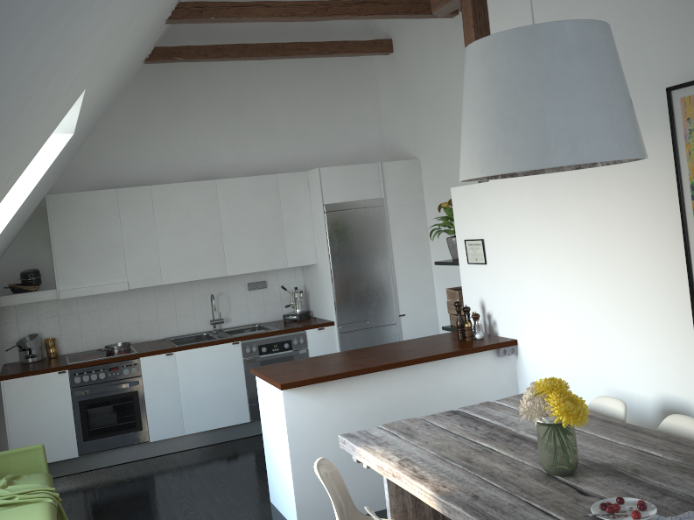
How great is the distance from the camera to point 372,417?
16.3ft

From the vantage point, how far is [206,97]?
7588mm

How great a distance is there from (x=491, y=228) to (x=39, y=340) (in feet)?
13.5

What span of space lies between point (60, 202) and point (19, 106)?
490 cm

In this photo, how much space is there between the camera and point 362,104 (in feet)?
26.9

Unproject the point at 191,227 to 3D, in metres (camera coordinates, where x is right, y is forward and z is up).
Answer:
(-1.43, 7.08, 0.30)

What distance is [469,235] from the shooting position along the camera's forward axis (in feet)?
18.7

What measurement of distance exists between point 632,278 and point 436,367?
145cm

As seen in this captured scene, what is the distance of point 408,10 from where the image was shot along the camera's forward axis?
643cm

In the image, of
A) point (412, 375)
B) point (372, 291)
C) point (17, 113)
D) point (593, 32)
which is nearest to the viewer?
point (17, 113)

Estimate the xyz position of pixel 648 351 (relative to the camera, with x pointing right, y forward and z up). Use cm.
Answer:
(159, 416, -48)

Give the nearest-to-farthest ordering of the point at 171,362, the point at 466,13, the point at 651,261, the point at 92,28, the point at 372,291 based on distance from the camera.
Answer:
the point at 92,28 < the point at 651,261 < the point at 466,13 < the point at 171,362 < the point at 372,291

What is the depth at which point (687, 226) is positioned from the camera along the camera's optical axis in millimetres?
3761

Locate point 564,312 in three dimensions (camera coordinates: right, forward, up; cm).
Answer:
(132, 478, -32)

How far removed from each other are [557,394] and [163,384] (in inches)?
175

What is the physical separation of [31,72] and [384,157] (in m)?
6.58

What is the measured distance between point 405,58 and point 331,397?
4026mm

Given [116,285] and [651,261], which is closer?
[651,261]

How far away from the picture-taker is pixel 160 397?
22.0 feet

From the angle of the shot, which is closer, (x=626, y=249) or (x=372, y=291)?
(x=626, y=249)

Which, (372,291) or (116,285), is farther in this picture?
(372,291)

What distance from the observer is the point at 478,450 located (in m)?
3.45

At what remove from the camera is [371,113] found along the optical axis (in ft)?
27.0
